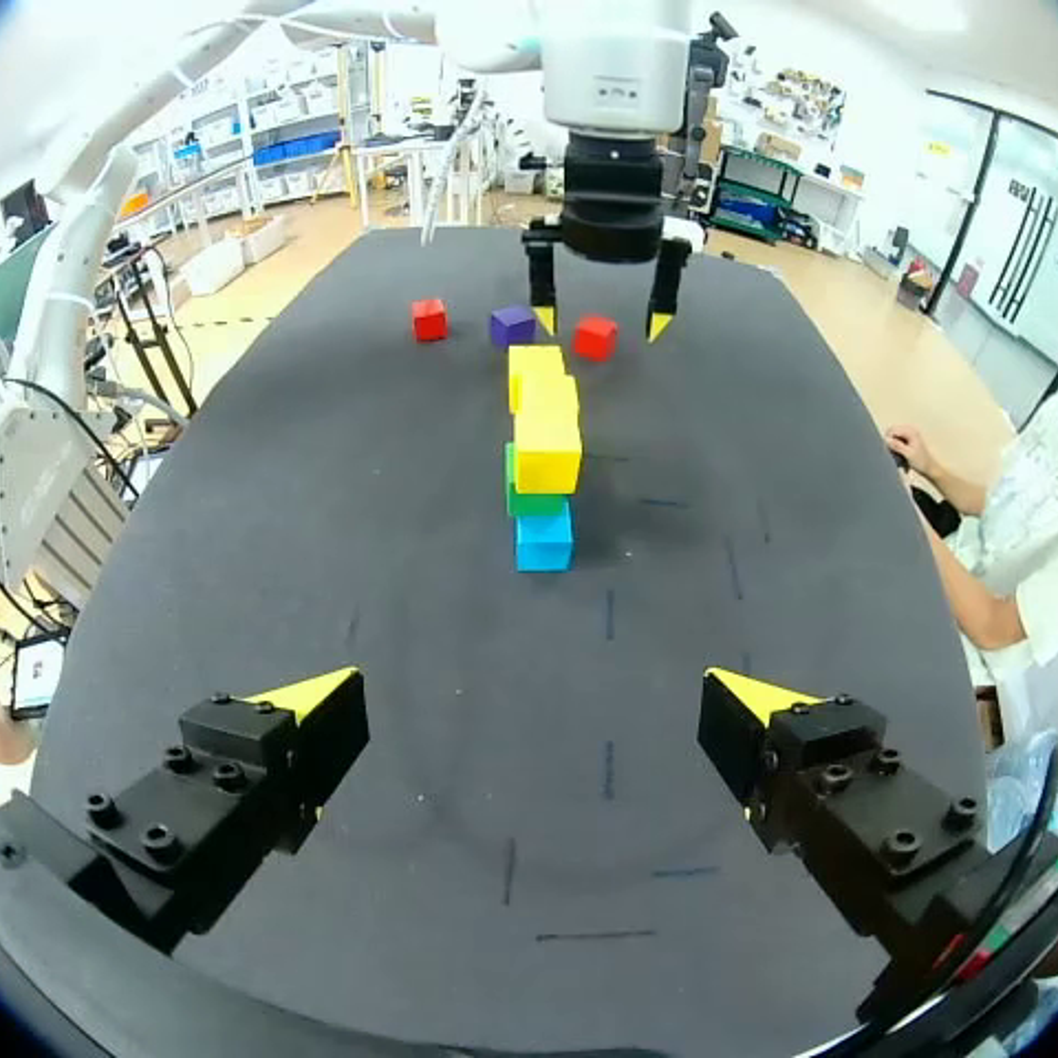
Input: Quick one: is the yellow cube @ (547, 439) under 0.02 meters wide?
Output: Nope
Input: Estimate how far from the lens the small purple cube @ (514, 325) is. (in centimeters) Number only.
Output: 38.9
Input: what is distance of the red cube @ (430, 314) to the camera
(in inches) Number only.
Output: 15.7
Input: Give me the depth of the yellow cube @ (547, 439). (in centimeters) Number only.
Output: 21.6
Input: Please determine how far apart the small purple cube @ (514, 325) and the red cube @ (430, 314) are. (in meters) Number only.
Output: 0.084
